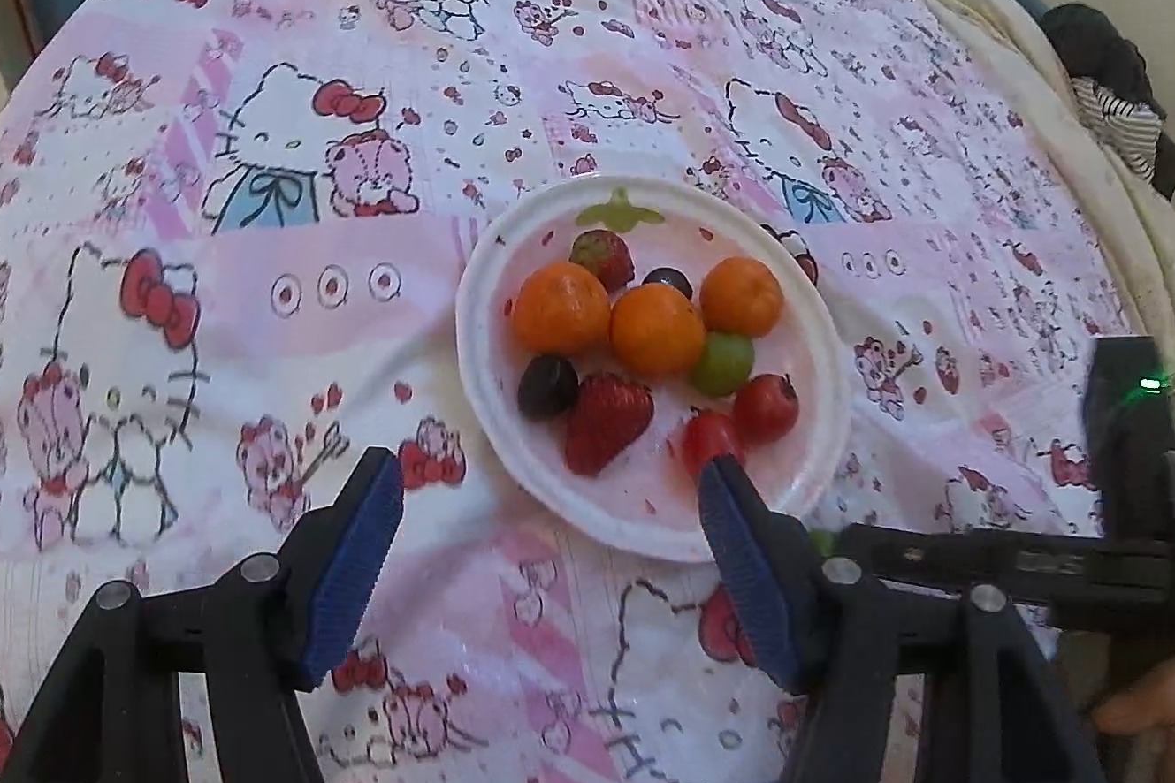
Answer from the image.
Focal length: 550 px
Question: Distance from the white plate at column 641, row 505 to the small dark grape at column 547, row 390? Answer in a sentence.
Answer: I get 2.5 inches.

Question: At what distance from the camera does the white plate at column 641, row 505 appear? Tell me briefly.
Answer: About 8.5 inches.

Question: So how far away from us is the strawberry at column 612, row 414 in this picture? Tell me briefly.
Answer: Depth: 8.5 inches.

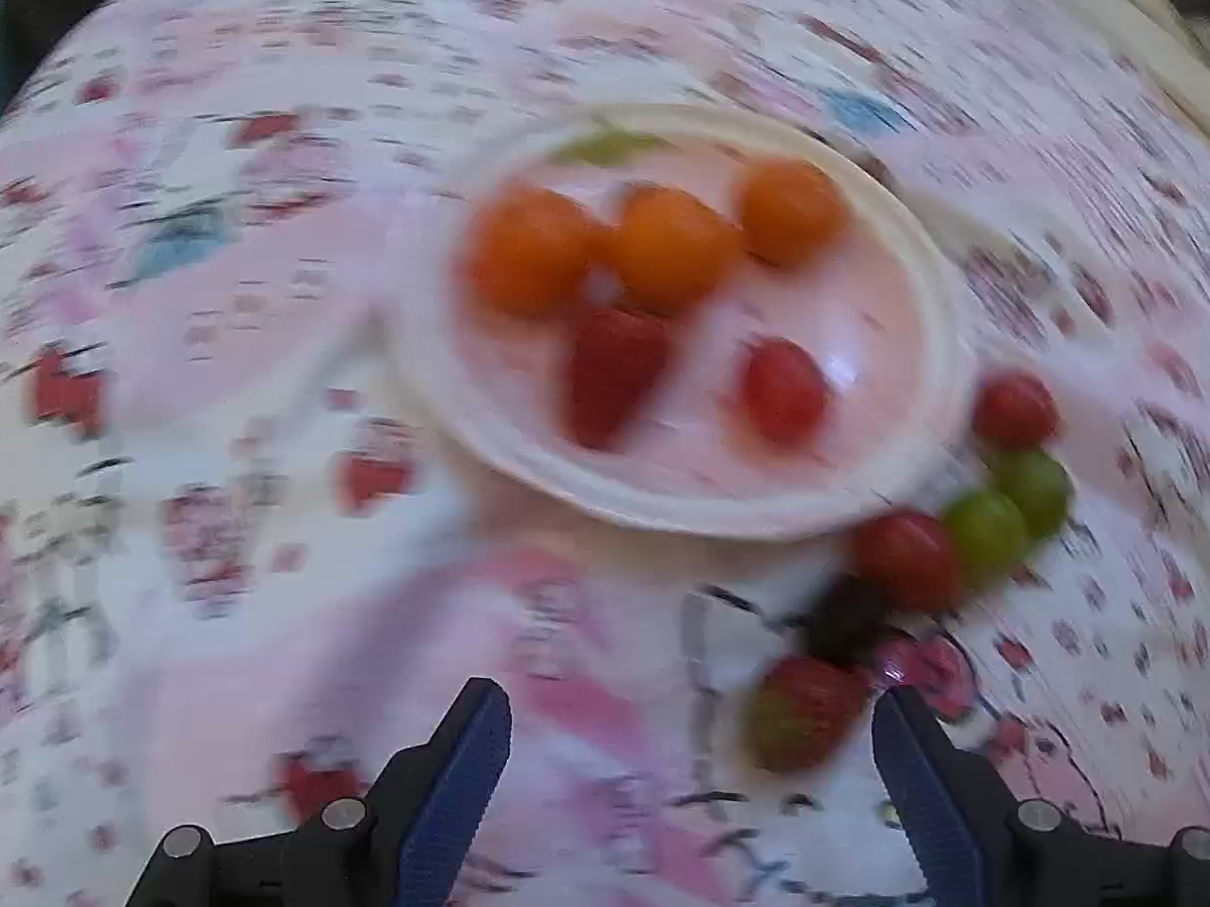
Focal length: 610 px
Question: Distance from the strawberry at column 622, row 351 to the red tomato at column 1013, row 413? Answer in a sentence.
Answer: I get 5.2 inches.

Question: At what distance from the camera does the pink cartoon-print sheet at column 197, row 570 appear? Tell me briefly.
Answer: About 5.5 inches.

Question: So how far away from us is the red tomato at column 1013, row 413 in this picture? Tell me briefly.
Answer: Depth: 7.4 inches.

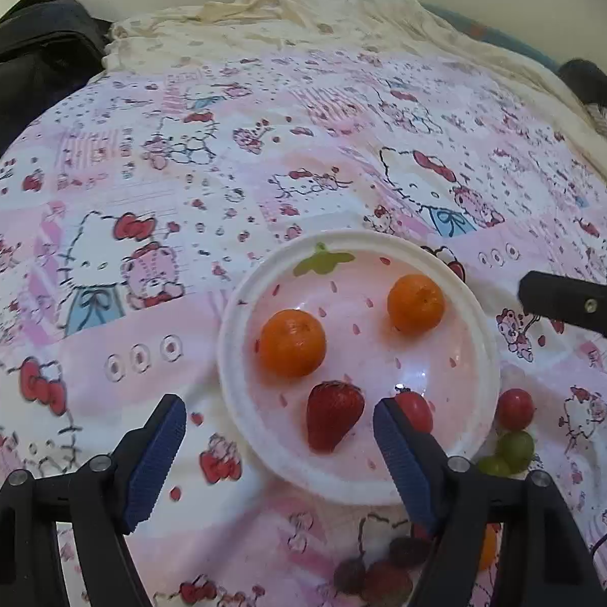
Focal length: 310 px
Question: Distance from the red grape at column 517, row 409 to the bedspread at column 106, row 245? Answer in a sentence.
Answer: I get 13.8 inches.

Question: At what distance from the camera does the pink plate at column 452, row 366 appear? Tell me briefly.
Answer: About 8.2 inches.

Question: So how far away from us is the strawberry at column 333, row 402 in this picture? Tell me briefly.
Answer: Depth: 6.8 inches.

